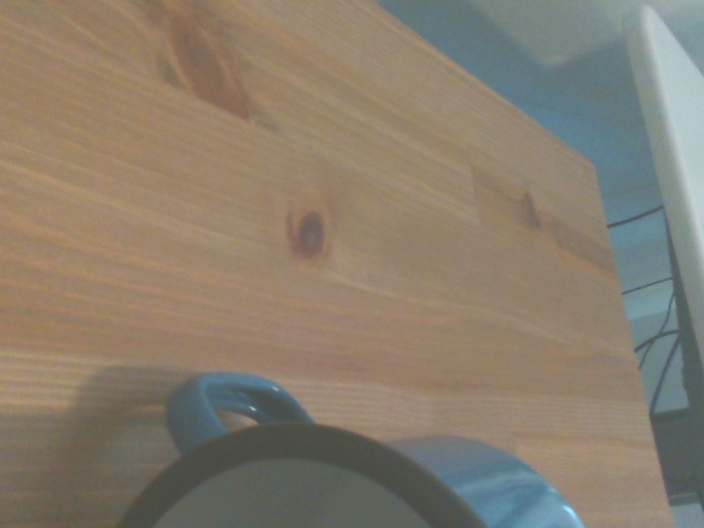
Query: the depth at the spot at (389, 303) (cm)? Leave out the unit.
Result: 29.2
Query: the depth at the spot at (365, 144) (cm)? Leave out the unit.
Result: 30.9
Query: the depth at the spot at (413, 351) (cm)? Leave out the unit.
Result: 29.6
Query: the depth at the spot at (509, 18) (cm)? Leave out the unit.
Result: 84.0
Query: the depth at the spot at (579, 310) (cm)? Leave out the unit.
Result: 44.2
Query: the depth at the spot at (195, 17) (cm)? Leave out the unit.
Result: 24.9
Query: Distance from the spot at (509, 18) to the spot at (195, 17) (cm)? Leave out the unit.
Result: 64.9
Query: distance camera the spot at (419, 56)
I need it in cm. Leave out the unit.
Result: 36.8
